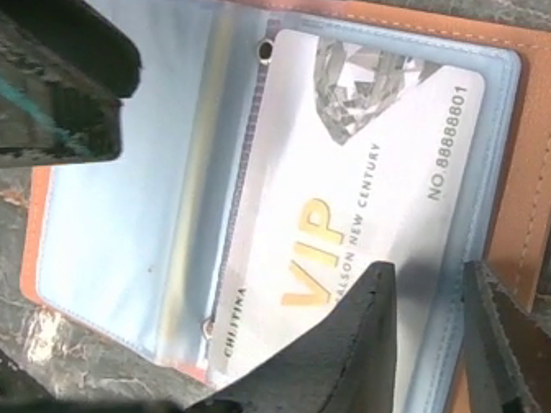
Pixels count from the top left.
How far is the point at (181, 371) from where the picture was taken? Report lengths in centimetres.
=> 19.8 centimetres or so.
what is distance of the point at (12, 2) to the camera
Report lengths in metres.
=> That's 0.162 metres.
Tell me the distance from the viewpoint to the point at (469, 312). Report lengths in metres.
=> Roughly 0.120 metres.
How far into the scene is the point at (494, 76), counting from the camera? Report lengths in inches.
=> That's 5.7 inches.
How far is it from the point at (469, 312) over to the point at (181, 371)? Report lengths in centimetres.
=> About 10.0 centimetres.
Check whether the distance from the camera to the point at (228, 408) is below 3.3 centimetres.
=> No
